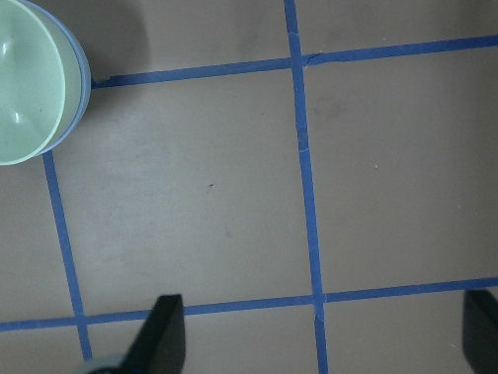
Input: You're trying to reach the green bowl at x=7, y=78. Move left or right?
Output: That's left.
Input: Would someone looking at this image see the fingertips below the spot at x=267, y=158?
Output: Yes.
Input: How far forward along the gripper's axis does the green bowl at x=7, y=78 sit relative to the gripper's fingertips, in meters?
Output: 0.268 m.
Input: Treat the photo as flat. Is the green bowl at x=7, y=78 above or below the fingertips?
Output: In the photo, the green bowl at x=7, y=78 is above the fingertips.
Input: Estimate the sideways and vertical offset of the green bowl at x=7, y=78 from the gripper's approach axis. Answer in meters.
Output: Go 0.268 m left and 0.081 m up.
